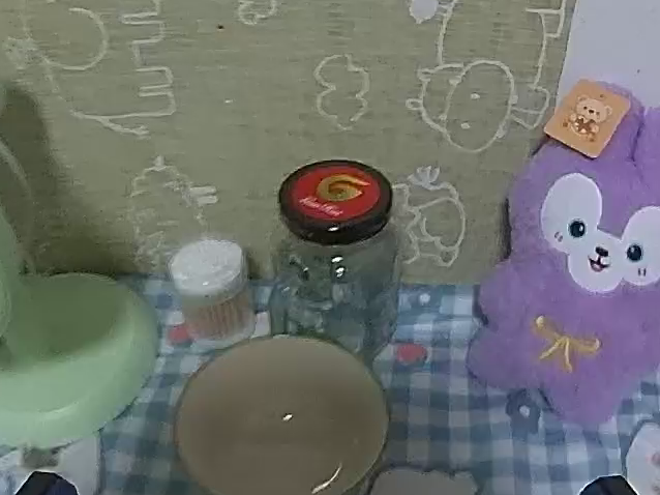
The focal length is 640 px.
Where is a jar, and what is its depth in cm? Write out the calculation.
Position in the image: (339, 244)
Endpoints: (275, 254), (398, 264)
Span in pixels = sqrt((398 - 275)^2 + (264 - 254)^2) = 123 px
Actual span ≈ 7.9 cm
Depth = focal length * actual span / span in pixels = 640 * 7.9 / 123 = 41.1 cm
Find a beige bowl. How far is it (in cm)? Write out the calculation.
Position in the image: (281, 423)
Endpoints: (175, 424), (387, 424)
Span in pixels = 387 - 175 = 212 px
Actual span ≈ 12.5 cm
Depth = focal length * actual span / span in pixels = 640 * 12.5 / 212 = 37.7 cm
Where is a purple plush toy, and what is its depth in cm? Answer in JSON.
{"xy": [609, 235], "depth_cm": 36.0}
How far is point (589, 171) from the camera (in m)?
0.363
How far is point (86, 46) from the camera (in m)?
0.394
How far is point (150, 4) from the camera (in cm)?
37.0
